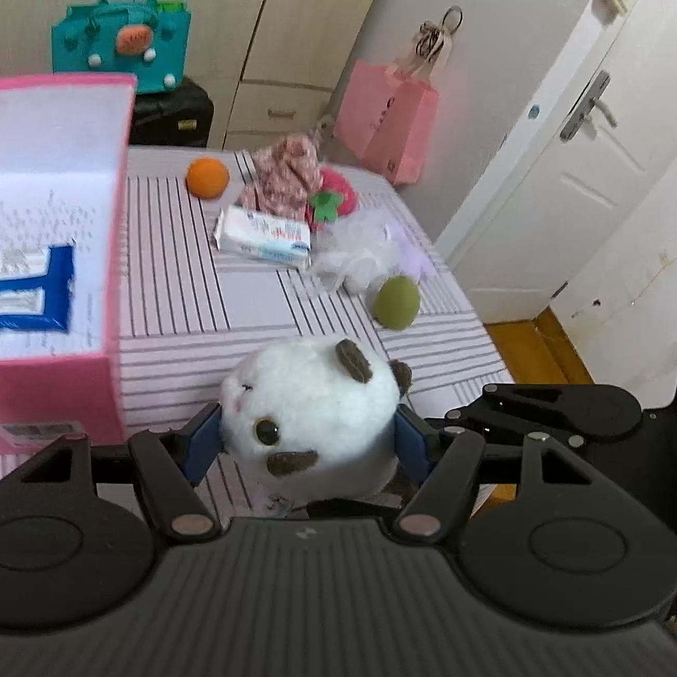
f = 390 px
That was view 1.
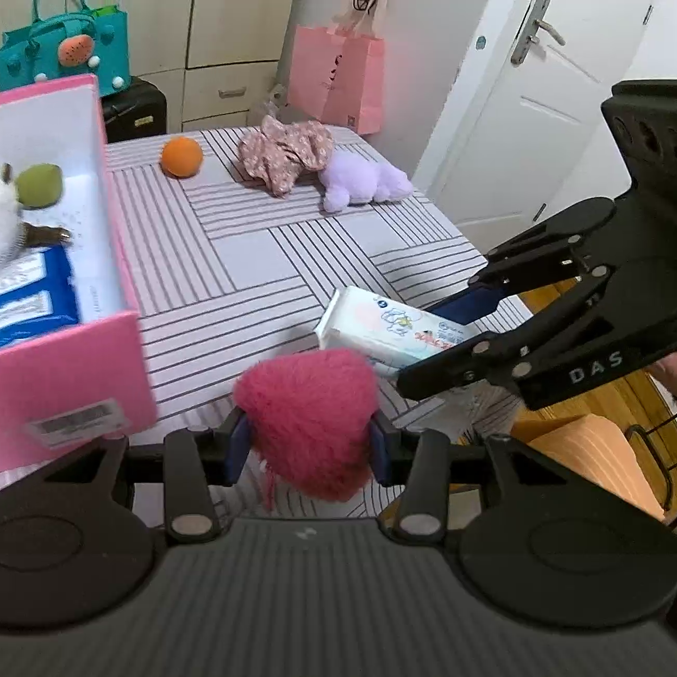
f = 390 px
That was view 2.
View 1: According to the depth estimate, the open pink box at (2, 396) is 121 millimeters from the camera.
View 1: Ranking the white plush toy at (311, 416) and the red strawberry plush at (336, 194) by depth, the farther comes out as the red strawberry plush.
